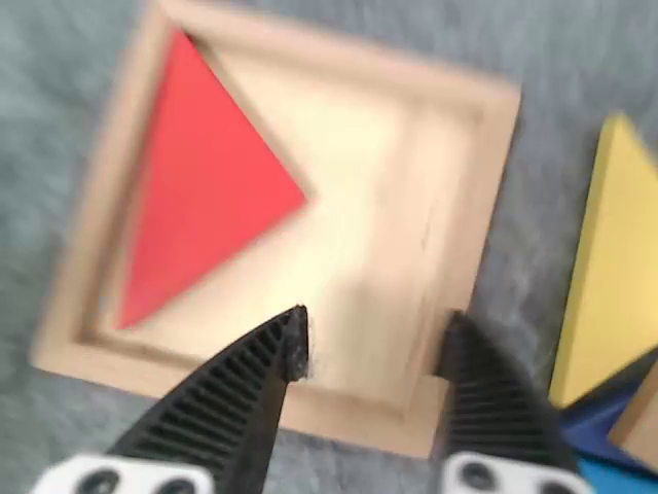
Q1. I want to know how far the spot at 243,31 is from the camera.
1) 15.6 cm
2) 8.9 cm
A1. 1

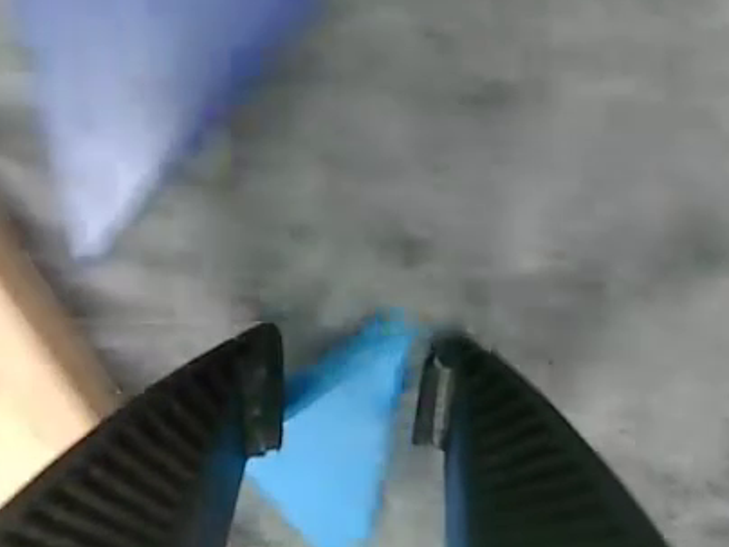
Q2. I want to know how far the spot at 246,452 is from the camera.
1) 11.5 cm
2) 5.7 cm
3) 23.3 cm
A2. 1

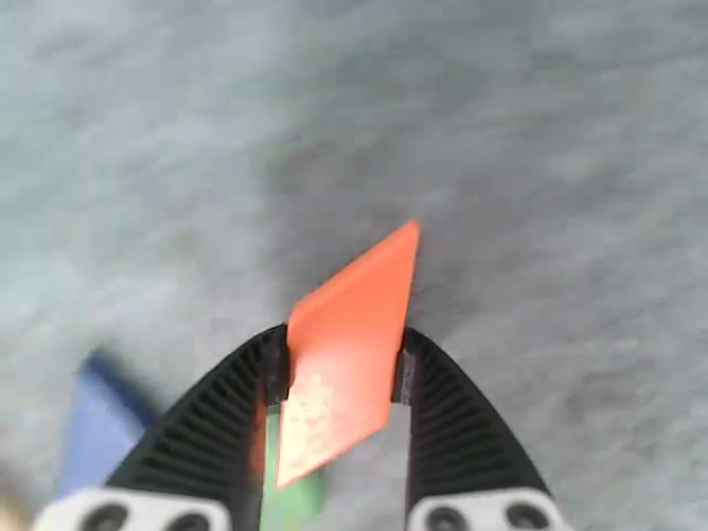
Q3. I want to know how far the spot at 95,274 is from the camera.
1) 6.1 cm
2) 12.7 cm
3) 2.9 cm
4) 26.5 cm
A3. 2

